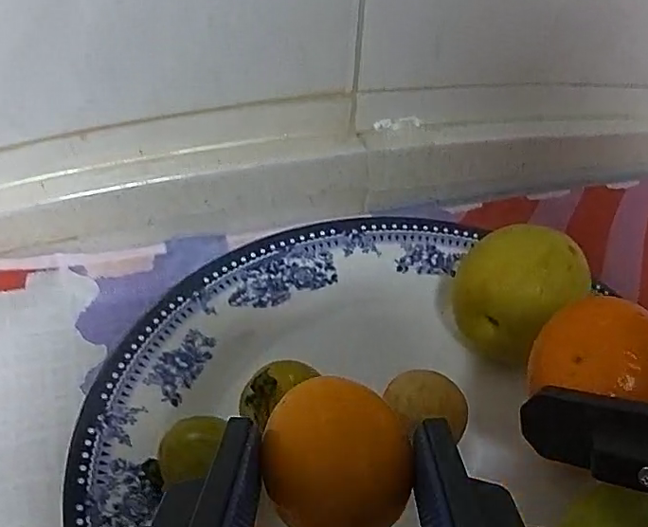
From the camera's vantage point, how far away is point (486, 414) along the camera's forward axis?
7.35 inches

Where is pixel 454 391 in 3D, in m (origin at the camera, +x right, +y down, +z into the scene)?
(0.040, 0.039, 0.172)

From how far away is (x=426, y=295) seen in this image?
0.727 ft

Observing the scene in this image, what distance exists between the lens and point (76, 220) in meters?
0.210

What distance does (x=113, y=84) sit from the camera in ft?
0.640

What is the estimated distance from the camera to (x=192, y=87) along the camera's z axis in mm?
207

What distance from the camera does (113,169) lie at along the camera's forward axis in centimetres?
21.0

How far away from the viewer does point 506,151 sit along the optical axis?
253mm

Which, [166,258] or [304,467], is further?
[166,258]

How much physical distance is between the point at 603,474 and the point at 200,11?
185mm

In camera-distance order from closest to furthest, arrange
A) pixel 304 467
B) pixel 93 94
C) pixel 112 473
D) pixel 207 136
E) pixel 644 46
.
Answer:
pixel 304 467
pixel 112 473
pixel 93 94
pixel 207 136
pixel 644 46

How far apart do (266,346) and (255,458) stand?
0.097 meters

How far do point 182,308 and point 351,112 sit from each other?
104mm

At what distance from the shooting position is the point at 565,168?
0.269 metres

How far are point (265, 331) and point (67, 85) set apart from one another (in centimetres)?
11.5

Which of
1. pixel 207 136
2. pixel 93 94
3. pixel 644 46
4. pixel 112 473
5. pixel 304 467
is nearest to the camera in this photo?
pixel 304 467

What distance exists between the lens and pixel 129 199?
21.3 centimetres

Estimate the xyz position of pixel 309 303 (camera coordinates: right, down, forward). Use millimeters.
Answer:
(-5, 15, 216)

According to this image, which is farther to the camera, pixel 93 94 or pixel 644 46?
pixel 644 46

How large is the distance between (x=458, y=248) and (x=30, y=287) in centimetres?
17.1

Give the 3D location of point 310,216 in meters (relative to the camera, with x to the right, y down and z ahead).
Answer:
(-0.006, -0.020, 0.243)

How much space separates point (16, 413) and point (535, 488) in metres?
0.175

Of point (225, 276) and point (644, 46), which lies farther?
point (644, 46)
